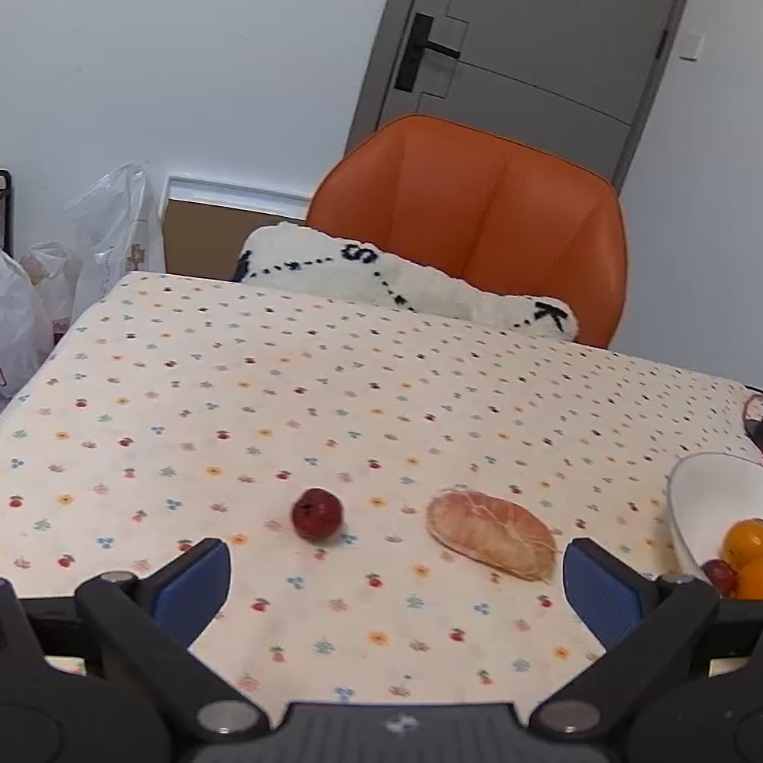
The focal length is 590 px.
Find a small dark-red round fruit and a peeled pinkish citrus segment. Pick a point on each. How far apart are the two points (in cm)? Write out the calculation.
Small dark-red round fruit: pixel (317, 513), depth ≈ 26.6 cm
Peeled pinkish citrus segment: pixel (491, 533), depth ≈ 29.3 cm
Difference across the image ≈ 8.6 cm
Depth difference = 29.3 - 26.6 = 2.7 cm
Total distance = √(difference across the image² + depth difference²) = √(8.6² + 2.7²) = 9.0 cm
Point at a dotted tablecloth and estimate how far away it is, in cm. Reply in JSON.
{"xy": [172, 394], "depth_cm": 33.9}
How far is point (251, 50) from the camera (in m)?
1.347
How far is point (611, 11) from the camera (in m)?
1.388
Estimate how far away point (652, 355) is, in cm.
153.3
